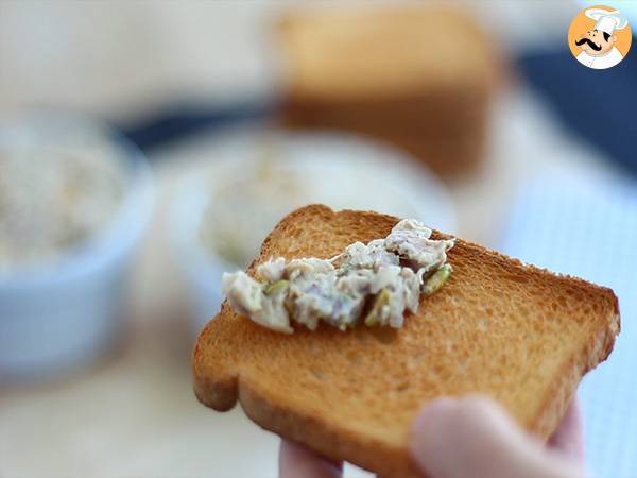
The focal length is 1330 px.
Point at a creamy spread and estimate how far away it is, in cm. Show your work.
Position in the image: (345, 283)
Endpoints: (230, 304), (447, 263)
Apparent span = sqrt((447 - 230)^2 + (304 - 263)^2) = 221 px
True span ≈ 5.3 cm
Depth = focal length * true span / apparent span = 1330 * 5.3 / 221 = 31.9 cm
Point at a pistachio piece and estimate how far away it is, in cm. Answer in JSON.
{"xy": [377, 308], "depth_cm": 32.0}
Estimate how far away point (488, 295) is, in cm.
34.2
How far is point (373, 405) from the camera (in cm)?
32.5
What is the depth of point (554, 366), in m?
0.324
